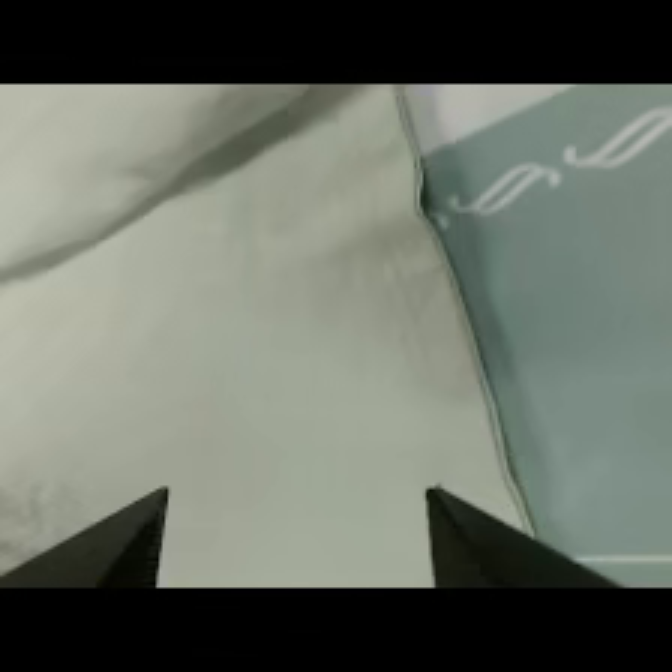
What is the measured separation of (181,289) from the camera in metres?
0.309

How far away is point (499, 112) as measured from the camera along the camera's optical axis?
19.9cm

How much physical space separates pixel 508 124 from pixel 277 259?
0.102 m

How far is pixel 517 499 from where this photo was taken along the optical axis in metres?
0.234

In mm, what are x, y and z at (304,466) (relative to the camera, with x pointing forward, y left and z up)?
(291, -5, -40)

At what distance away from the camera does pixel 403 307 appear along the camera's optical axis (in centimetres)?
24.0

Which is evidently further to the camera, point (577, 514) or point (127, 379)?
point (127, 379)

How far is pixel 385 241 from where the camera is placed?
0.236 metres

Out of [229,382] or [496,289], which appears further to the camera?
[229,382]

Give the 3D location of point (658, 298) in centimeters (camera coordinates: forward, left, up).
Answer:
(18.6, -9.9, 2.0)

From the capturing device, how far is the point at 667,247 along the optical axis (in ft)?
0.594

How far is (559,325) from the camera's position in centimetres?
20.6

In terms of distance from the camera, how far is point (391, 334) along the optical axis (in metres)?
0.246

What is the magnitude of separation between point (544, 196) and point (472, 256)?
0.029 meters

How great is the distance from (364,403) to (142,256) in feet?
0.428

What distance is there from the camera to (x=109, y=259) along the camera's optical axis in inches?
13.20

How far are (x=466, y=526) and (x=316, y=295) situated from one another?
4.77 inches

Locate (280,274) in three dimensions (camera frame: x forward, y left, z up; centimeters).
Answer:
(27.0, 0.4, 3.9)

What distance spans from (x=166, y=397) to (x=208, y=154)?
122 mm

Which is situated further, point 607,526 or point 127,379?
point 127,379

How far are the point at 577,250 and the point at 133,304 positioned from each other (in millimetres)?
209
